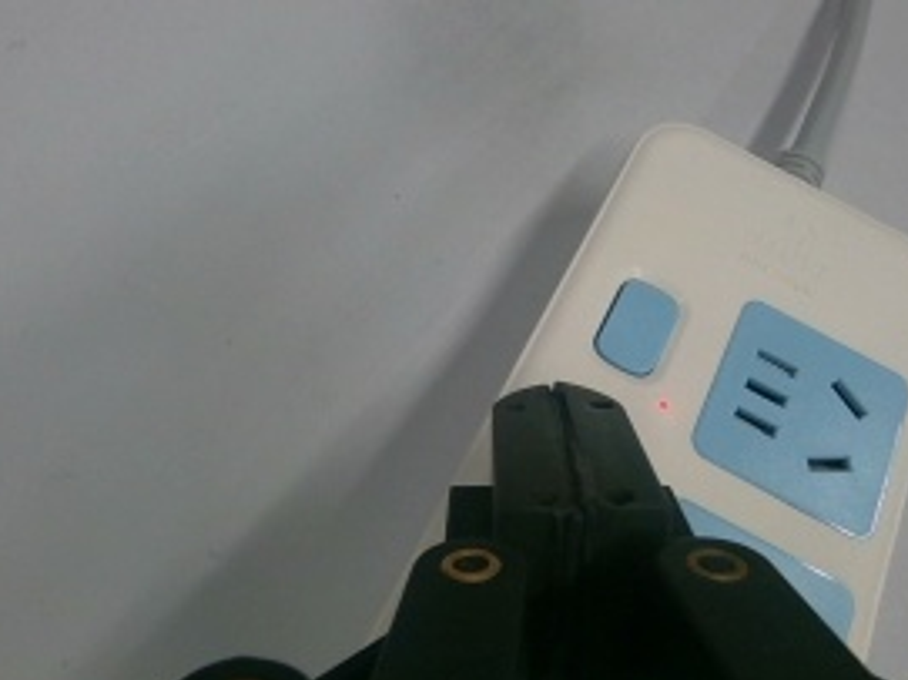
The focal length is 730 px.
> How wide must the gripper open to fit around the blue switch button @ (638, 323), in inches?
0.5 inches
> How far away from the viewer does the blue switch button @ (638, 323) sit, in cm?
12.8 centimeters
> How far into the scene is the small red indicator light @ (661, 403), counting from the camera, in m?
0.124 meters
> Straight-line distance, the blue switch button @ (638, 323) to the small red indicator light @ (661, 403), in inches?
0.6 inches
